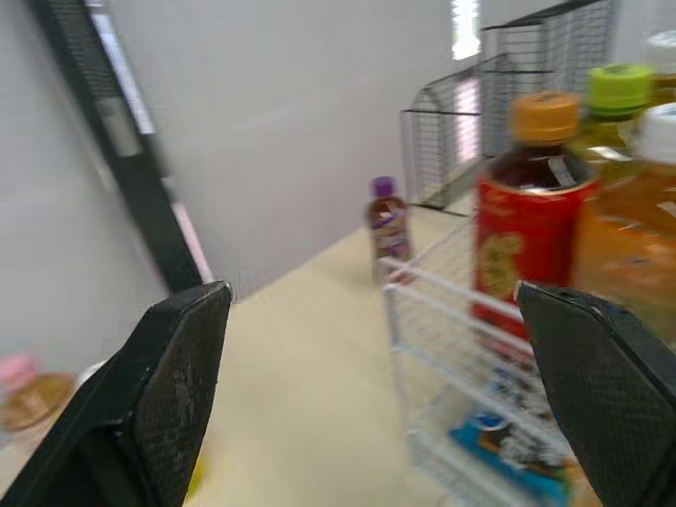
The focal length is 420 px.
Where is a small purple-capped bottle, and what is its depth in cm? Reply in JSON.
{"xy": [388, 226], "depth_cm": 55.0}
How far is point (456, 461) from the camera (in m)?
0.355
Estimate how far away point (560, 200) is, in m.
0.215
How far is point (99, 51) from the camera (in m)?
0.586
